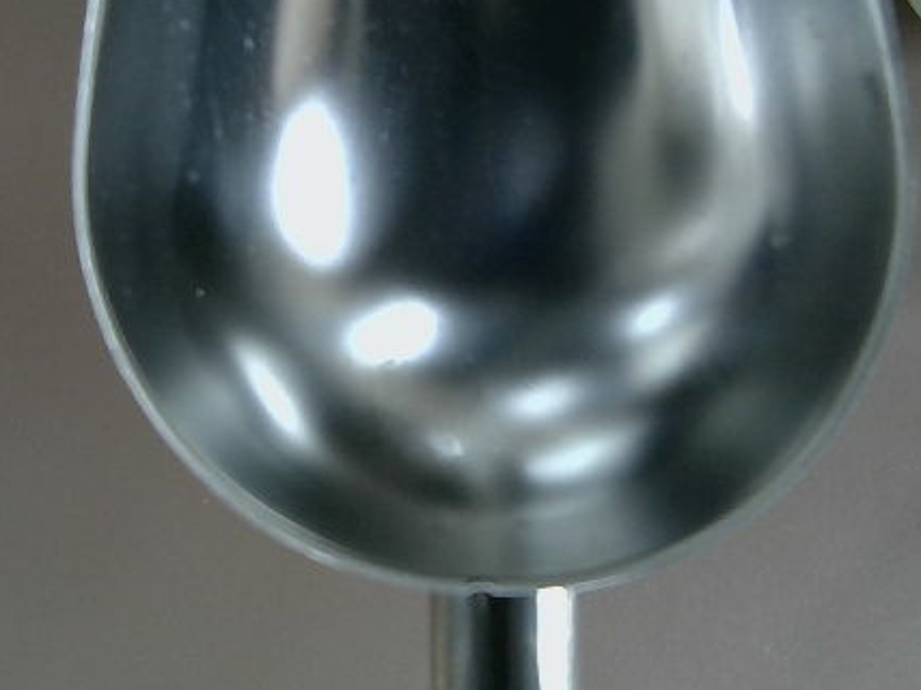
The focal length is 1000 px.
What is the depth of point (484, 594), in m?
0.108
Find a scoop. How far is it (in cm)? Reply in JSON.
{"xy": [490, 152], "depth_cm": 13.0}
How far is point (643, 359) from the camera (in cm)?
12.9
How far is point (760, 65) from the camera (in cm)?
12.8
